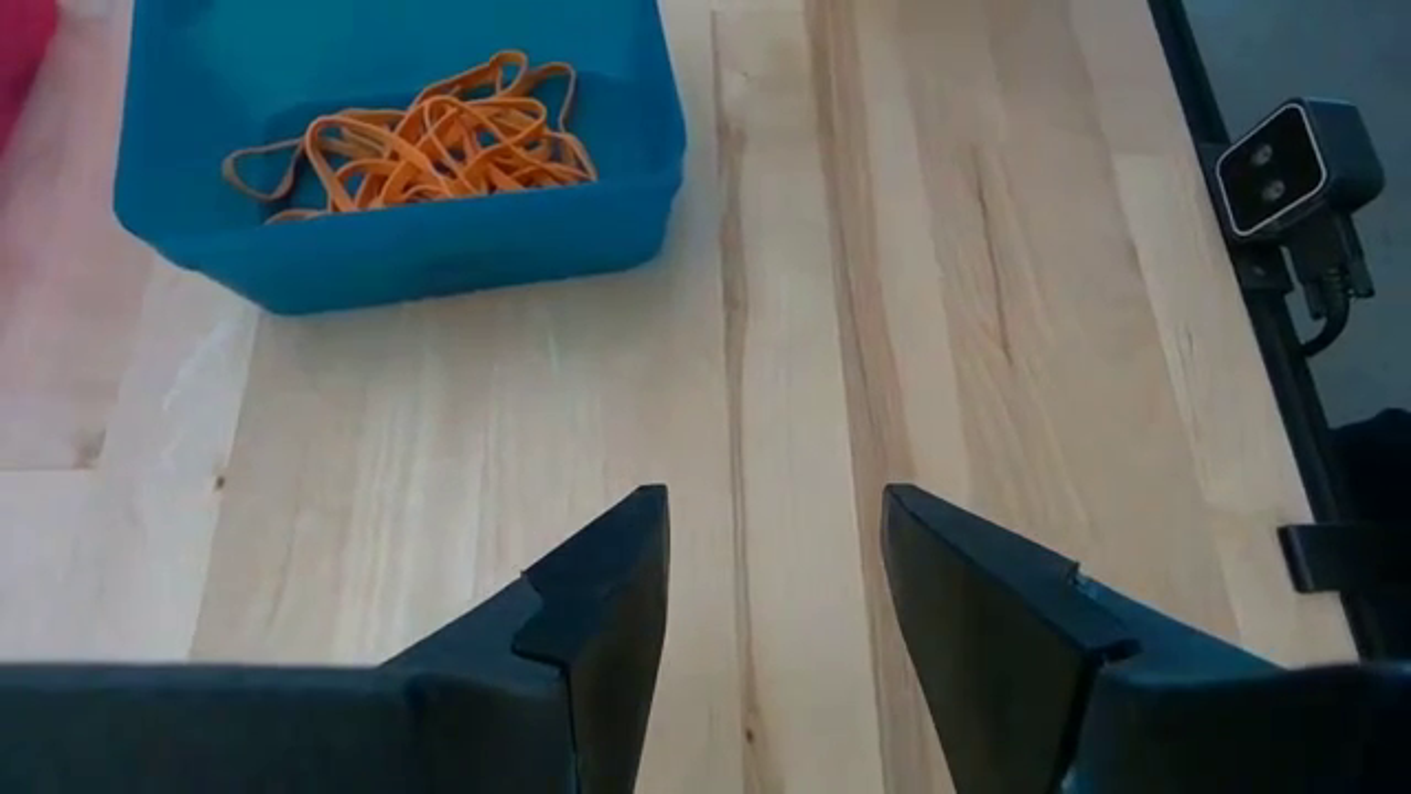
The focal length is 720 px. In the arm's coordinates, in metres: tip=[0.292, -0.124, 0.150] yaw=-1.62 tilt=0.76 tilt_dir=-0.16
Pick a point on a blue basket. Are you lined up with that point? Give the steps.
Blue basket: at (248, 65)
Where the gripper would land if it went straight down: (699, 631)
Offset right in the image ≈ -0.192 m
Offset up in the image ≈ 0.221 m
Image right, in the arm's axes = (cos(yaw), sin(yaw)) = (cos(-1.62), sin(-1.62)) = (-0.049, -0.999)
Image up, in the arm's axes = (-sin(yaw), cos(yaw)) = (0.999, -0.049)
Move = offset right × image right + offset up × image up = -0.192 × (-0.049, -0.999) + 0.221 × (0.999, -0.049) = (0.230, 0.181) m
Goal = tip + move = (0.292, -0.124) + (0.230, 0.181) = (0.522, 0.057) m
Distance to move = √(0.230² + 0.181²) = 0.293 m
Lined up (within 0.02 m)? 0.293 ≥ 0.02, so no
